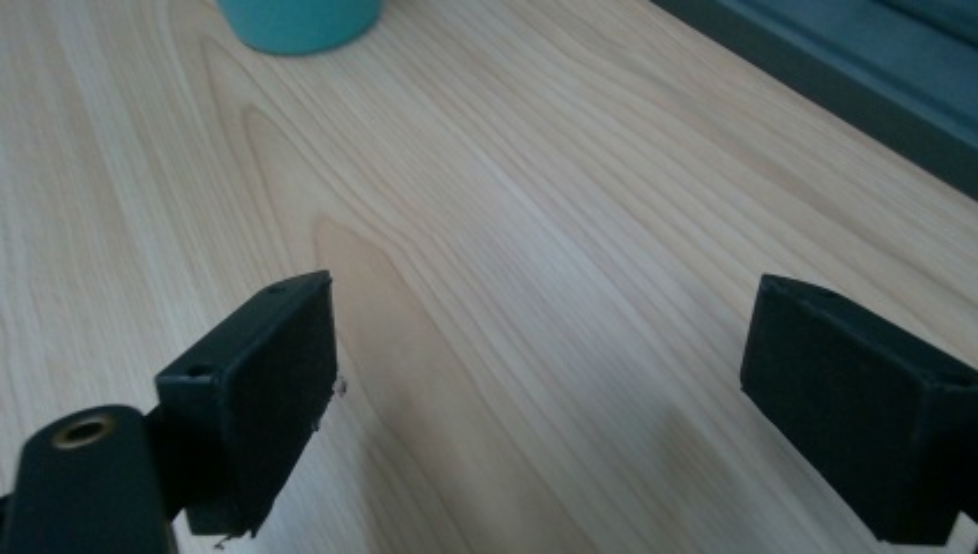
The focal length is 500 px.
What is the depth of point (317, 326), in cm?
8.3
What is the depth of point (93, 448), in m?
0.054
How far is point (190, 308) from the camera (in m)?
0.131
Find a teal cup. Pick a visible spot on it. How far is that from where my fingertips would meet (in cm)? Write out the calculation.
Where the fingertips would meet: pixel (527, 305), depth ≈ 11.2 cm
Teal cup: pixel (289, 28), depth ≈ 17.8 cm
Forward = object depth - fingertip depth = 17.8 - 11.2 = 6.6 cm
Right of the fingertips ≈ -8.0 cm
Down from the fingertips ≈ -9.5 cm
Straight-line distance = √(forward² + right² + down²) = √(6.6² + (-8.0)² + (-9.5)²) = 14.1 cm
